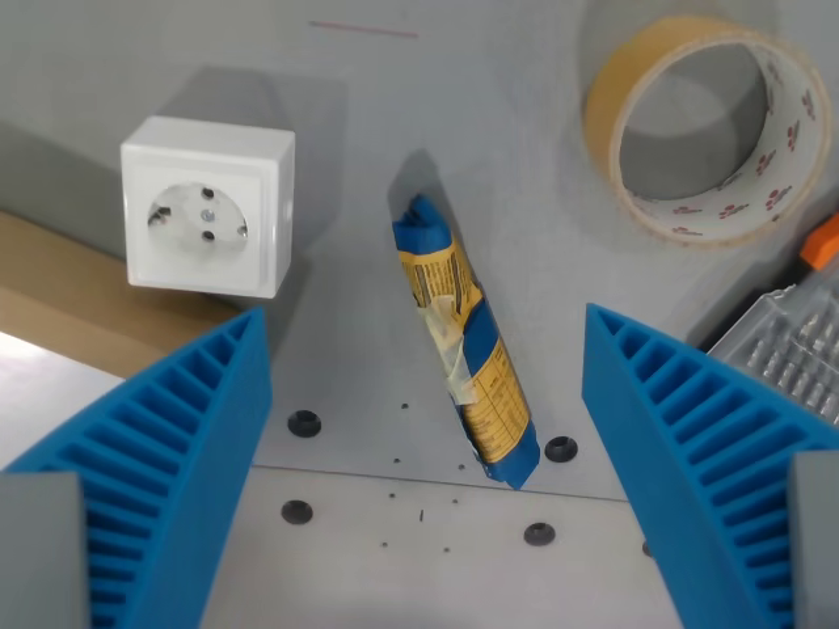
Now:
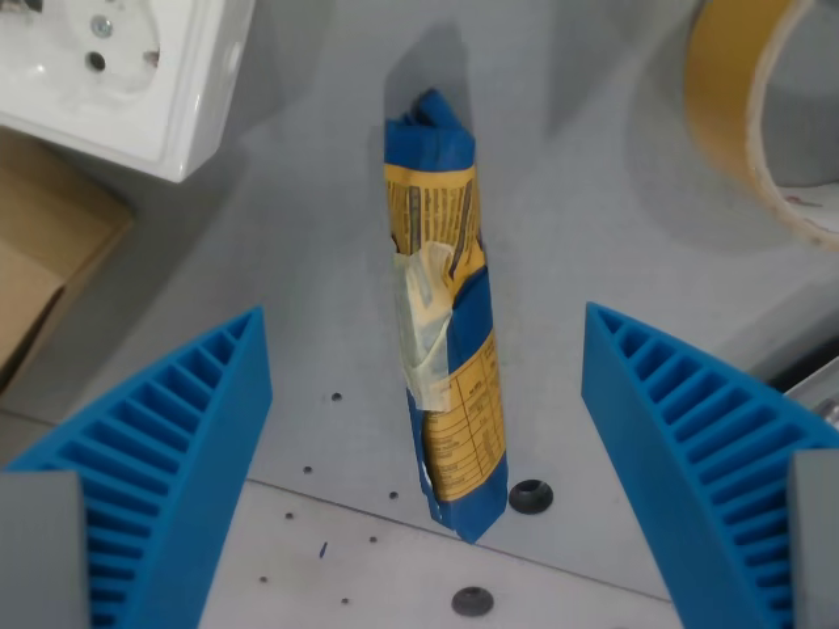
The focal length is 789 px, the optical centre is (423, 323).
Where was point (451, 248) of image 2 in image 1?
[452, 296]
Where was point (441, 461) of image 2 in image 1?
[481, 436]
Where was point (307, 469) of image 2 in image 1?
[396, 460]
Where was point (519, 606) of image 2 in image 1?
[574, 531]
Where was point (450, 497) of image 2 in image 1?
[493, 459]
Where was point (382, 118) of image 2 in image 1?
[390, 220]
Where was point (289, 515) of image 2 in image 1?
[391, 495]
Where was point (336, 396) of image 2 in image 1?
[404, 406]
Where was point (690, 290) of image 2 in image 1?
[634, 282]
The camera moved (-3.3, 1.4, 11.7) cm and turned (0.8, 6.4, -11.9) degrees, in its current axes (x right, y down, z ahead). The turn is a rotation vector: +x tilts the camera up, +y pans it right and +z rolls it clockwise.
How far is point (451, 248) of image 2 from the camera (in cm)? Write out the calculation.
In image 1: (452, 296)
Lens distortion: small
Corrected for the turn = (452, 296) rotated by (-0.8, -6.4, 11.9) degrees = (368, 304)
Disparity in x = 368 - 451 = -83 px
Pixels from centre = 368 - 423 = -55 px
Depth = (focal length * move right - pixels from centre * move ahead) / disparity = (789 * (-3.3) - (-55) * 11.7) / (-83) = (-2603.7 - (-643.5)) / (-83) = -1960.2 / (-83) = 23.6 cm
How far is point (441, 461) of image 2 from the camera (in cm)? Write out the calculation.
In image 1: (481, 436)
Lens distortion: small
Corrected for the turn = (481, 436) rotated by (-0.8, -6.4, 11.9) degrees = (368, 448)
Disparity in x = 368 - 441 = -73 px
Pixels from centre = 368 - 423 = -55 px
Depth = (focal length * move right - pixels from centre * move ahead) / disparity = (789 * (-3.3) - (-55) * 11.7) / (-73) = (-2603.7 - (-643.5)) / (-73) = -1960.2 / (-73) = 26.9 cm
